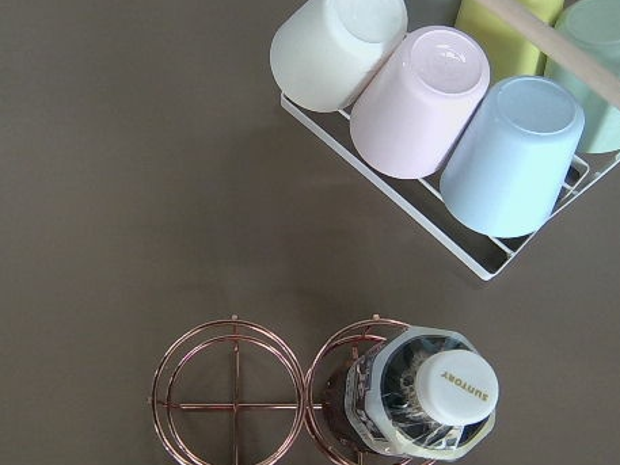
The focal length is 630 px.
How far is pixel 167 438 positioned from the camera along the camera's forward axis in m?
0.449

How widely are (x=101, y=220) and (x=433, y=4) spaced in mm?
303

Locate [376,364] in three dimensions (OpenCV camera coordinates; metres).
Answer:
(0.034, 0.067, 0.325)

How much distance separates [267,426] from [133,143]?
0.253 metres

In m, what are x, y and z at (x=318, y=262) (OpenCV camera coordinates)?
(0.006, 0.024, 0.499)

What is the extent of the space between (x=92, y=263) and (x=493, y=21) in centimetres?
34.0

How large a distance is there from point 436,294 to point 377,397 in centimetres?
19.7

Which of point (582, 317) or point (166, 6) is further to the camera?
point (166, 6)

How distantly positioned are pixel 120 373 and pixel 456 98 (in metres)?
0.303

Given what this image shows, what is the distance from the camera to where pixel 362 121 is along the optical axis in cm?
42.5

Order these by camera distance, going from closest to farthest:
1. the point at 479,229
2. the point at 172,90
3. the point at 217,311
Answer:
the point at 479,229
the point at 217,311
the point at 172,90

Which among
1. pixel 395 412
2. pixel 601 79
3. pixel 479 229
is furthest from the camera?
pixel 479 229

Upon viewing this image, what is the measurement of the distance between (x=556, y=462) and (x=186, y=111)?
395 mm

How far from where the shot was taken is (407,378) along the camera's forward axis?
0.994ft

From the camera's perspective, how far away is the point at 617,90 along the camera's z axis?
37.3cm

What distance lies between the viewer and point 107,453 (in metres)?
0.442

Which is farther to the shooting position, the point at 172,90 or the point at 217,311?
the point at 172,90

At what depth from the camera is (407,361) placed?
310 mm

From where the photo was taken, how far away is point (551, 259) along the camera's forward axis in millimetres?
514

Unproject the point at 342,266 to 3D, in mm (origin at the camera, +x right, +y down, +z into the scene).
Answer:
(25, 27, 499)

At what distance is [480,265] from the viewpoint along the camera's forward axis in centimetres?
50.4

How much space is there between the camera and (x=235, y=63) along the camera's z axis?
0.551 metres

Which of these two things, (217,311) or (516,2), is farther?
(217,311)
